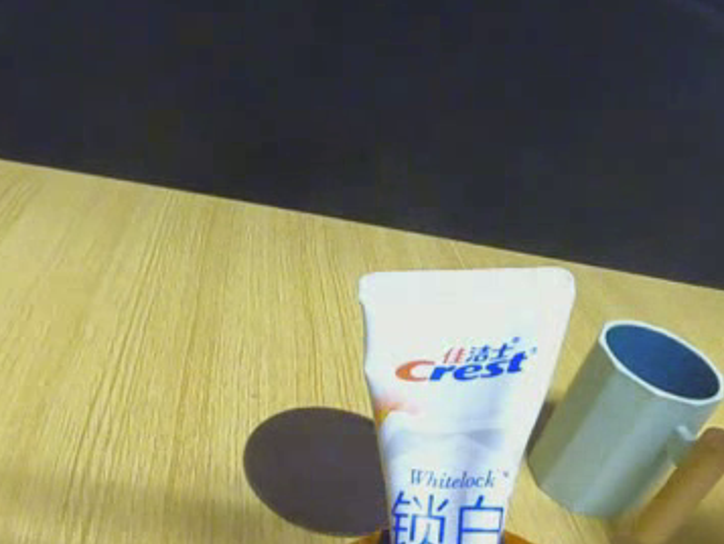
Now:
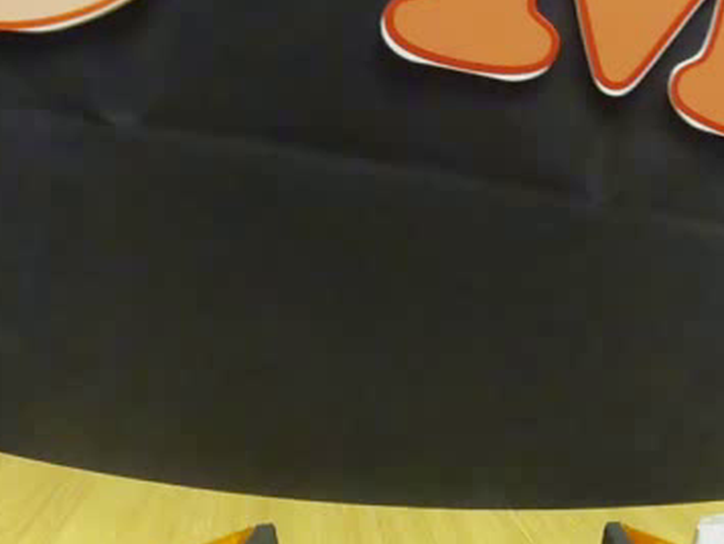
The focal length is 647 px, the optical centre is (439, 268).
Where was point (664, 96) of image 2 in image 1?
out of view
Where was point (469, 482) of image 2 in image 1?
[415, 210]
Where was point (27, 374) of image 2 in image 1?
[4, 78]
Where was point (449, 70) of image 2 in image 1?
out of view
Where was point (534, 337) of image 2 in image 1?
[502, 74]
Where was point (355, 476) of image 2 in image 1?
[309, 190]
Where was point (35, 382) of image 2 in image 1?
[11, 86]
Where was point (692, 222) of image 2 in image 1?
out of view
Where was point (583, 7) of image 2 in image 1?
out of view
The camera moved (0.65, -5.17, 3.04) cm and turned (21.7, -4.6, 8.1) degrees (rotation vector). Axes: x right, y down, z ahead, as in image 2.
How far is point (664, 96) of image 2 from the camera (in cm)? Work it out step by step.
In image 1: out of view, so can't triangulate
Estimated depth ≈ 46.4 cm
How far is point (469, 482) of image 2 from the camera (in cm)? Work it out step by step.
In image 1: (415, 210)
Lens distortion: too large to triangulate
Estimated depth ≈ 55.4 cm
